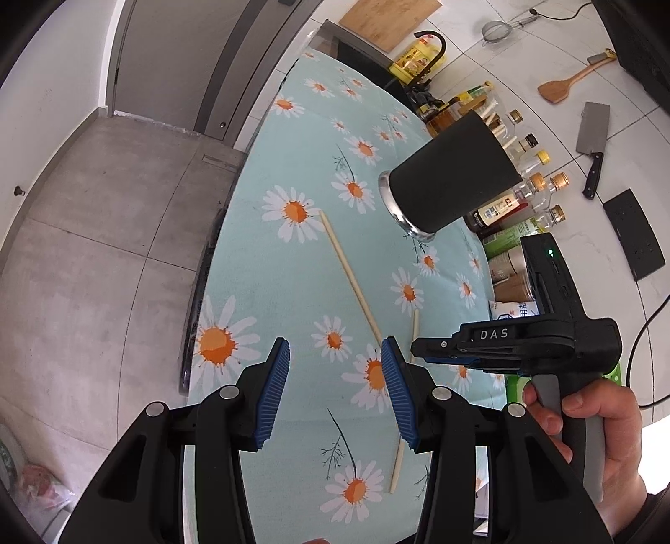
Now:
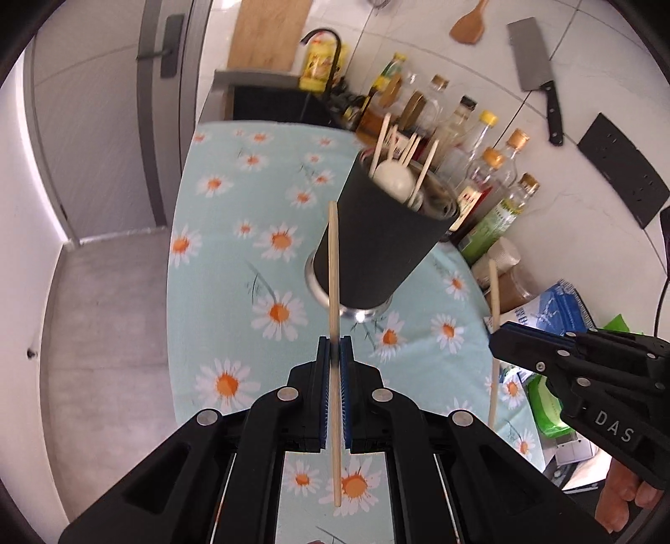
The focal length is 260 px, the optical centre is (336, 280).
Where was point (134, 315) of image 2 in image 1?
[134, 199]
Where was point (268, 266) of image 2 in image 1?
[353, 158]
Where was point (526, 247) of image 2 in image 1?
hidden
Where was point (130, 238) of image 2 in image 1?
[162, 130]
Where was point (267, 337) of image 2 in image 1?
[342, 199]
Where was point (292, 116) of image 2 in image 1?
hidden
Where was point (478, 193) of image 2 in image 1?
[517, 202]
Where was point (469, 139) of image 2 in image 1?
[521, 165]
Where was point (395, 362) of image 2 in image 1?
[429, 281]
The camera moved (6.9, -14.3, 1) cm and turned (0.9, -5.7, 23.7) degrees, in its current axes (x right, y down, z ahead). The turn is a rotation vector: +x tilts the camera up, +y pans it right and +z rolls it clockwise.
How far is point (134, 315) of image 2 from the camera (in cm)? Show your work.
In image 1: (134, 199)
Lens distortion: too large to triangulate
Estimated depth ≈ 96.7 cm
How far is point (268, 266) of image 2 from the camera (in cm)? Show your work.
In image 1: (353, 158)
Lens distortion: too large to triangulate
Estimated depth ≈ 30.8 cm
